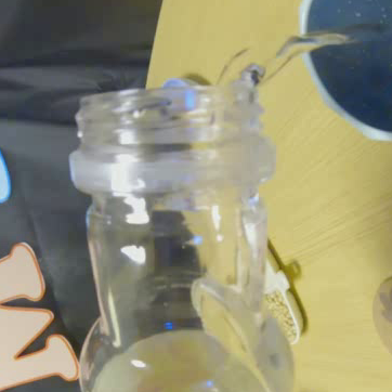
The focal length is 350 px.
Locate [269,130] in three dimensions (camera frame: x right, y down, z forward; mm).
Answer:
(78, -85, 380)

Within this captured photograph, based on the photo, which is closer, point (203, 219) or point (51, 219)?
point (203, 219)

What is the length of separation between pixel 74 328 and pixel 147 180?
70.0 cm

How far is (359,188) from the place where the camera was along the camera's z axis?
279mm

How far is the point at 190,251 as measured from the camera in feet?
0.234

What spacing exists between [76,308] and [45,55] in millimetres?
817

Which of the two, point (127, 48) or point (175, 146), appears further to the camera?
point (127, 48)

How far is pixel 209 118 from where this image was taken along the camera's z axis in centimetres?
6.7

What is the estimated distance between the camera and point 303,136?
33.3 cm

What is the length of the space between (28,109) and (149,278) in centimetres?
94.3

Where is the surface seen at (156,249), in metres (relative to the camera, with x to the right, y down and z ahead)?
(-0.008, 0.012, 0.071)

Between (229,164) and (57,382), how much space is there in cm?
74.4

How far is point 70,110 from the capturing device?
0.864 meters

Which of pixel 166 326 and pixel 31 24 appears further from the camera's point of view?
pixel 31 24

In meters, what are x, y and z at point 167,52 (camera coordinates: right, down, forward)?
(-0.050, -0.299, 0.589)

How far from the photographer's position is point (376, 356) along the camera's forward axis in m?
0.271

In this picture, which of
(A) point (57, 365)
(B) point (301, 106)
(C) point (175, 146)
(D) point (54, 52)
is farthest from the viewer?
(D) point (54, 52)

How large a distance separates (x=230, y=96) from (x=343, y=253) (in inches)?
11.15

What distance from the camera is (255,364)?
3.01 inches

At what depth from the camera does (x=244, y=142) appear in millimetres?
71

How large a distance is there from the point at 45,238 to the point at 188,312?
0.723 meters

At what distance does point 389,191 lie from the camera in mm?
249

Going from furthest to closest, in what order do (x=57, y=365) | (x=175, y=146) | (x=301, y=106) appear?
(x=57, y=365) > (x=301, y=106) > (x=175, y=146)
